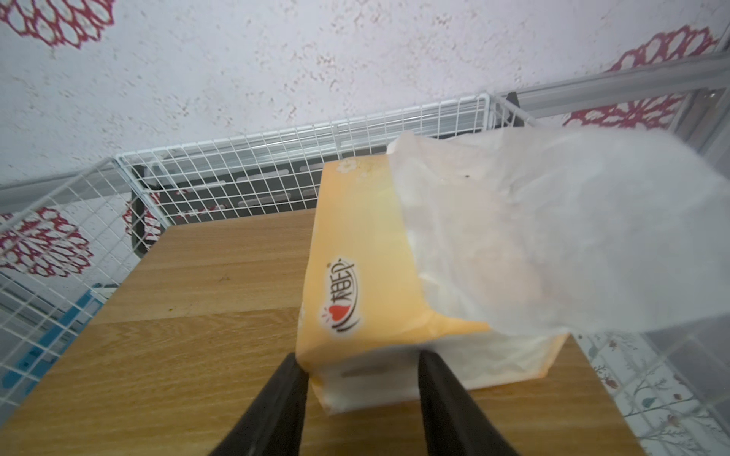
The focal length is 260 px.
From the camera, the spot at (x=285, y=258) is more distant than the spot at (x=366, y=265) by 92 millimetres.
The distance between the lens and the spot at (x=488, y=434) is 60 millimetres.
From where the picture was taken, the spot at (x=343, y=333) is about 84 millimetres away.
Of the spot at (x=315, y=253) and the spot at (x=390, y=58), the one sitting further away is the spot at (x=390, y=58).
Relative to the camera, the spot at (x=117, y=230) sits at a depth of 446 millimetres.
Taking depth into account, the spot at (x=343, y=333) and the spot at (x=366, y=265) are 26 millimetres apart.
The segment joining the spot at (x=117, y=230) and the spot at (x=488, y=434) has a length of 600 millimetres.
